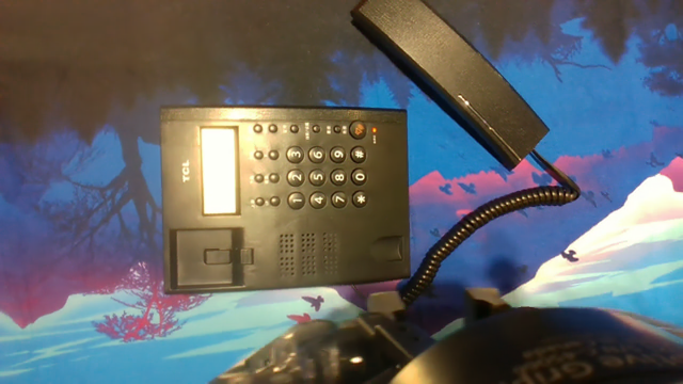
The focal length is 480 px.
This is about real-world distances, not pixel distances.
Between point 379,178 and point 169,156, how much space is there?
0.167 meters

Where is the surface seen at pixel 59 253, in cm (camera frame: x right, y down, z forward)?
(-24.8, 5.0, 41.7)

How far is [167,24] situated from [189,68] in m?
0.042

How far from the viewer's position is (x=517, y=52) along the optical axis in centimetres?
42.9

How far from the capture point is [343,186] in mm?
395

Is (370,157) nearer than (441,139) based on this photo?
Yes

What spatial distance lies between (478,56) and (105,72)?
316mm

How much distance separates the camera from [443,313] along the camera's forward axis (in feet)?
1.403

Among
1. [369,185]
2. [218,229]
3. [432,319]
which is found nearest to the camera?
[218,229]

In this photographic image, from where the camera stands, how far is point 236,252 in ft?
1.240

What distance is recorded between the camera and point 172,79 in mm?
419

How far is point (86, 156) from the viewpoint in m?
0.417

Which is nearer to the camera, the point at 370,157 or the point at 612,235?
the point at 370,157

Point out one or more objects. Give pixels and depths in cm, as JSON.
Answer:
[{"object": "telephone", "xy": [285, 200], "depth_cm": 38.3}, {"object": "phone cradle", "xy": [288, 256], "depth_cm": 38.3}, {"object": "display", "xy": [218, 170], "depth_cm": 37.5}]

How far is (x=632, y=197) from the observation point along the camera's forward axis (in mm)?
432

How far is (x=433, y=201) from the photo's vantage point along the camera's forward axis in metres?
0.428

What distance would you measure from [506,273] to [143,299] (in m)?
0.318

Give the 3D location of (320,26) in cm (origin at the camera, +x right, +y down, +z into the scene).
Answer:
(-2.4, -14.8, 42.4)
